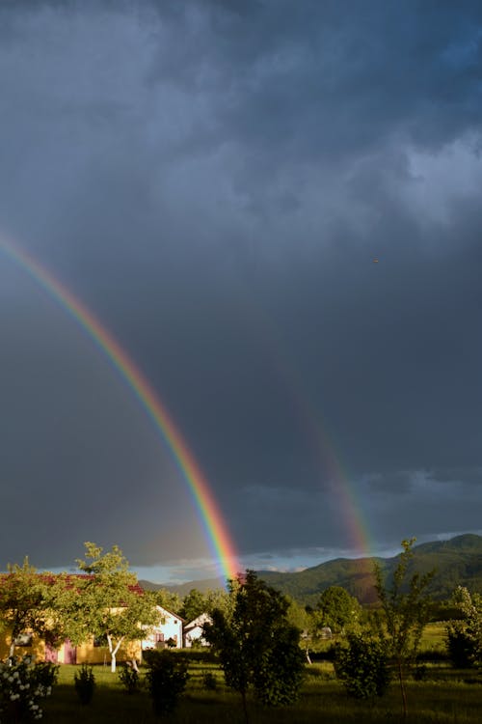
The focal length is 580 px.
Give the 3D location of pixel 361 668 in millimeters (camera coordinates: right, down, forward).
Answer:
(5969, 15100, 28531)

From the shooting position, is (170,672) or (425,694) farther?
(425,694)

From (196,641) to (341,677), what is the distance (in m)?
14.4

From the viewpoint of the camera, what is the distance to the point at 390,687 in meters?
32.2

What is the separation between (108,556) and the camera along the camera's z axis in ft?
160

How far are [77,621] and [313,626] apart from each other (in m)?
38.1

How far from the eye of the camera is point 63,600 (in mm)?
45969

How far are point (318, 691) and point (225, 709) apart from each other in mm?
8539

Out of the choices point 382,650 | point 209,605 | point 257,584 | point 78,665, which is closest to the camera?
point 257,584

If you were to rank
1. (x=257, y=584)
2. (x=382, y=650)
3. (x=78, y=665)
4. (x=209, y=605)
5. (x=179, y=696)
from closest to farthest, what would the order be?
(x=257, y=584) < (x=382, y=650) < (x=179, y=696) < (x=209, y=605) < (x=78, y=665)

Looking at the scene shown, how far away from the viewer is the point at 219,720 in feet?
73.6

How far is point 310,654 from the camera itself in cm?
7200

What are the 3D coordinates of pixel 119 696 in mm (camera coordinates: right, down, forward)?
(-6718, 18402, 31859)

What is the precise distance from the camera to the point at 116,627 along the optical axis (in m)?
45.8

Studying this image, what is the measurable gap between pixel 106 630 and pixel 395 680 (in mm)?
22300

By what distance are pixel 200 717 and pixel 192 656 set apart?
5242 cm

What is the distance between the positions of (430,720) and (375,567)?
18.7 ft

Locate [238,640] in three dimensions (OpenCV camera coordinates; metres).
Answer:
(-0.09, 10.08, 20.95)

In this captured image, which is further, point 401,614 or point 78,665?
point 78,665

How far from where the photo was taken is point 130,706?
27.8 meters

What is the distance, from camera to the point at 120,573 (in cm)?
4850

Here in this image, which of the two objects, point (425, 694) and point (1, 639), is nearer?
point (425, 694)

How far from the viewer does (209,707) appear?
27.5m
